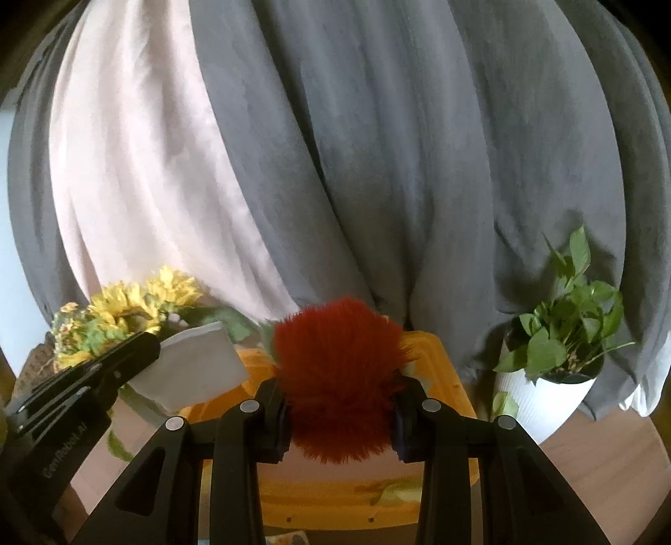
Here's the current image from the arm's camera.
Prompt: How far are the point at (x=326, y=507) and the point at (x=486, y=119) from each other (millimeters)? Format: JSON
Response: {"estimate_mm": 442}

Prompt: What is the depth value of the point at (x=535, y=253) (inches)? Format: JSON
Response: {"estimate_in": 11}

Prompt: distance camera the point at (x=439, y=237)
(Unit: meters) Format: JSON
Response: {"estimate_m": 0.25}

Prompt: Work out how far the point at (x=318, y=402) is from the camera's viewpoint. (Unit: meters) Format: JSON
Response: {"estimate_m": 0.08}

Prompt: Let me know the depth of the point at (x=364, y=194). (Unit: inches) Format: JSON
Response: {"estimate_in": 11}

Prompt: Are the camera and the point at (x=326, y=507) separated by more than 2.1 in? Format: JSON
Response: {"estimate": true}

